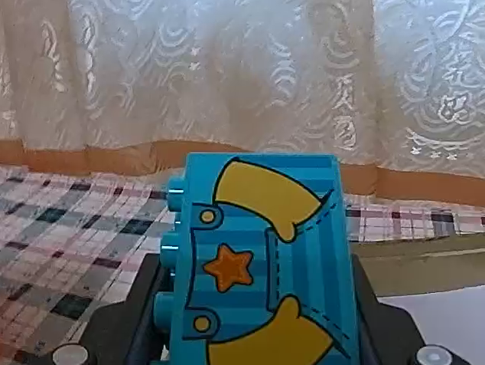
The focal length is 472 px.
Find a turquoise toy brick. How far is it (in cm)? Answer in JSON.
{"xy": [261, 289], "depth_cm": 9.5}
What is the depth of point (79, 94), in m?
0.435
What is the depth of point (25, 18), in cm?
40.9
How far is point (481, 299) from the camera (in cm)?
27.4
